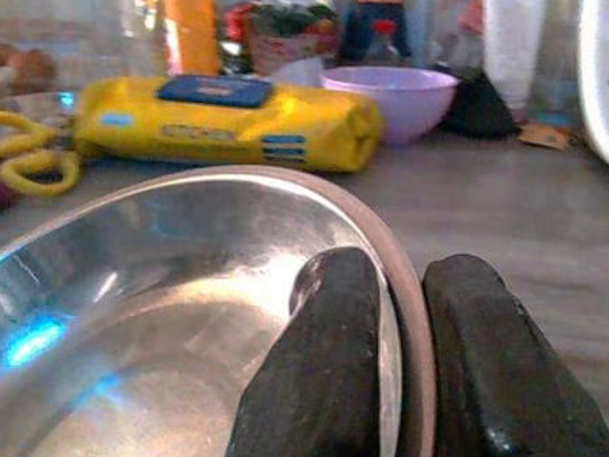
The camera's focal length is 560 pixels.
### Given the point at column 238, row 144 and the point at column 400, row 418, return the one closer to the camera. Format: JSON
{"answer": "point at column 400, row 418"}

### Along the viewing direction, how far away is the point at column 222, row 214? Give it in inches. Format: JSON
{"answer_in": 6.7}

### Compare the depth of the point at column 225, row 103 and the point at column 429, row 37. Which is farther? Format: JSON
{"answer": "point at column 429, row 37"}

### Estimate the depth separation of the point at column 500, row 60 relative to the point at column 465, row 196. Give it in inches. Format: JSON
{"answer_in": 7.0}

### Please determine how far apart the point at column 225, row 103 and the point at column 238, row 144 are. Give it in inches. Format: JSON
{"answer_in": 2.0}

